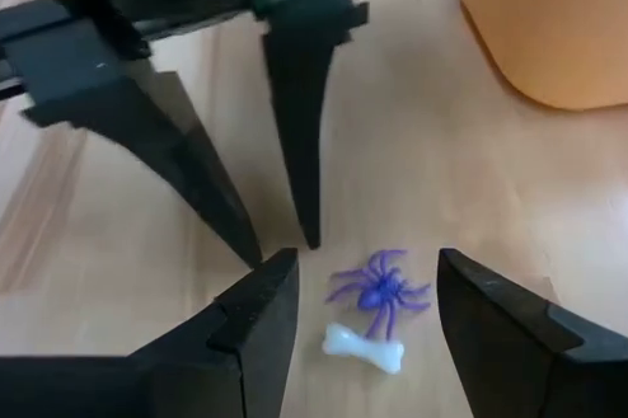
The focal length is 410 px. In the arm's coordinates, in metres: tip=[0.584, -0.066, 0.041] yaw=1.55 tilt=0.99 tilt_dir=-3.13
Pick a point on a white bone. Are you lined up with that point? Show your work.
White bone: at (343, 343)
Spot straight below the gripper: (373, 315)
Error right in the picture ≈ -0.010 m
Error up in the picture ≈ -0.008 m
Picture right, in the arm's axes = (cos(yaw), sin(yaw)) = (cos(1.55), sin(1.55)) = (0.021, 1.000)
Picture up, in the arm's axes = (-sin(yaw), cos(yaw)) = (-1.000, 0.021)
Move = error right * picture right + error up * picture up = -0.010 * (0.021, 1.000) + (-0.008) * (-1.000, 0.021) = (0.008, -0.010) m
New position = tip + move = (0.584, -0.066) + (0.008, -0.010) = (0.592, -0.076) m
Distance to move = sqrt(0.008^2 + (-0.010)^2) = 0.013 m
Lined up (within 0.02 m)? 0.013 < 0.02, so yes
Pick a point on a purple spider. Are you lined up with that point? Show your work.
Purple spider: at (385, 291)
Spot straight below the gripper: (373, 315)
Error right in the picture ≈ 0.004 m
Error up in the picture ≈ 0.008 m
Picture right, in the arm's axes = (cos(yaw), sin(yaw)) = (cos(1.55), sin(1.55)) = (0.021, 1.000)
Picture up, in the arm's axes = (-sin(yaw), cos(yaw)) = (-1.000, 0.021)
Move = error right * picture right + error up * picture up = 0.004 * (0.021, 1.000) + 0.008 * (-1.000, 0.021) = (-0.008, 0.004) m
New position = tip + move = (0.584, -0.066) + (-0.008, 0.004) = (0.576, -0.062) m
Distance to move = sqrt((-0.008)^2 + 0.004^2) = 0.009 m
Lined up (within 0.02 m)? 0.009 < 0.02, so yes
